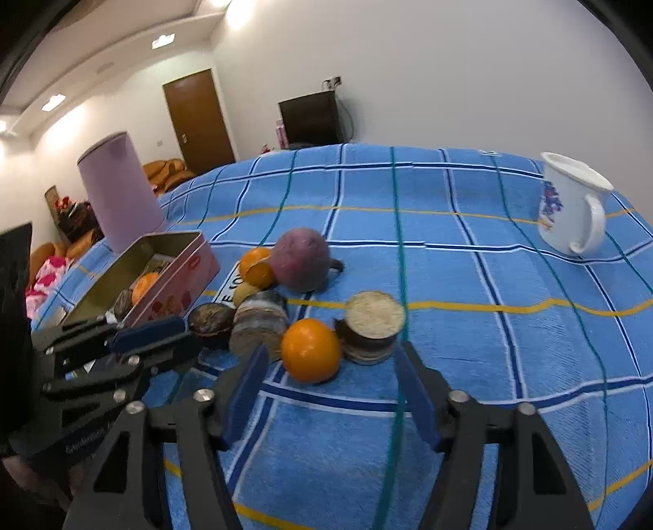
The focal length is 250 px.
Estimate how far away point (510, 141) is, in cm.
79.9
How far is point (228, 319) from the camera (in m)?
0.17
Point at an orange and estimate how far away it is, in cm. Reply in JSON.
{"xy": [311, 349], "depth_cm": 13.4}
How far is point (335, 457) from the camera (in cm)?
10.6
